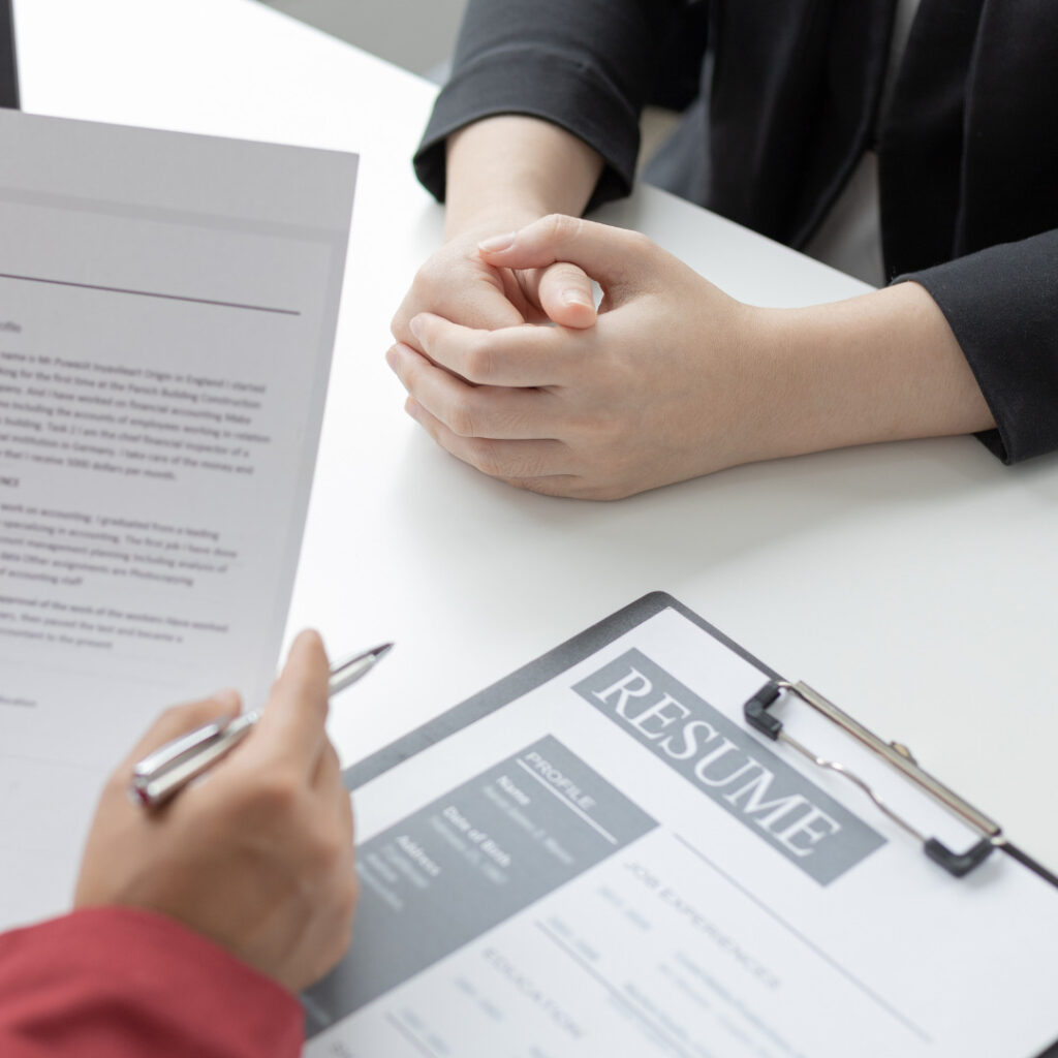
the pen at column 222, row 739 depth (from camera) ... 579 mm
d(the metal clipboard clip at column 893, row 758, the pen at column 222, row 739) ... 258 mm
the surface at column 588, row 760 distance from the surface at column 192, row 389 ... 205 mm
